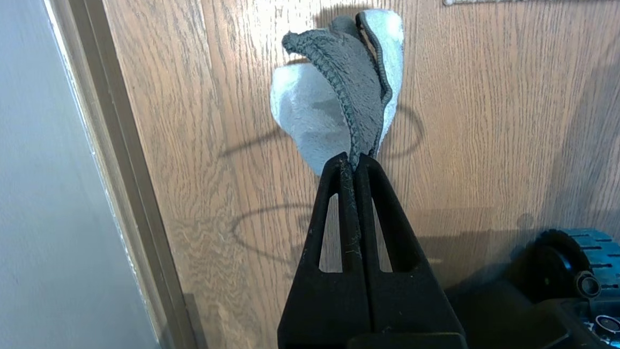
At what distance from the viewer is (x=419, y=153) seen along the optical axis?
48.1cm

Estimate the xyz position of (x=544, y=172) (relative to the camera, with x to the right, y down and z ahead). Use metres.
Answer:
(0.332, -0.003, 0.483)

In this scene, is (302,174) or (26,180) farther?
(302,174)

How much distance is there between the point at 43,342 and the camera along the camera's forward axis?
0.340 metres

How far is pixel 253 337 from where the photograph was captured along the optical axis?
24.76 inches

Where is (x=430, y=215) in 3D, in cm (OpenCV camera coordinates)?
(18.0, 6.1, 51.8)

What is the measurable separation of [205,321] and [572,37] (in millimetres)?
688

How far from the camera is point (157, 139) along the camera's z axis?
48.4 centimetres

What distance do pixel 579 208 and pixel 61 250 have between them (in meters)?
0.671

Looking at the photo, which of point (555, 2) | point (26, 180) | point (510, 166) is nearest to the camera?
point (26, 180)

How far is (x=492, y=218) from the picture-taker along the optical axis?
1.692 feet

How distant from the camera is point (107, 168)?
1.405ft

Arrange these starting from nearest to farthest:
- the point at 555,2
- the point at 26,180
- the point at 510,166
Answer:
the point at 26,180, the point at 555,2, the point at 510,166

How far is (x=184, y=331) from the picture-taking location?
596 mm

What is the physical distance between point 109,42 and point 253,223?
0.298m

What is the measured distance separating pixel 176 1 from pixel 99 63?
11.3 cm

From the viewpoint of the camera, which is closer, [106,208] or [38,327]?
[38,327]

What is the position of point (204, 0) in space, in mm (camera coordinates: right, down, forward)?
(-123, -203, 417)

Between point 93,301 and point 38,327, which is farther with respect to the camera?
point 93,301

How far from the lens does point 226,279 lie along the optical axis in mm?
576

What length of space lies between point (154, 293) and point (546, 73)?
61.3 cm

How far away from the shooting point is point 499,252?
53.8cm

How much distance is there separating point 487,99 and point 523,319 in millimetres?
267
